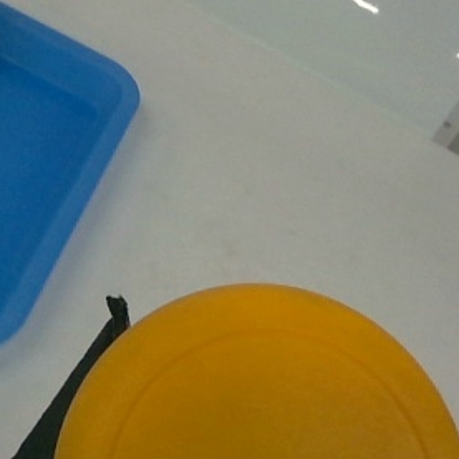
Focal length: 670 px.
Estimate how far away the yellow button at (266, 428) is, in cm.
6.6
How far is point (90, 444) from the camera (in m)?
0.064
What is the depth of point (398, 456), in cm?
6.3
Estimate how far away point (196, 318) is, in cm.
6.9
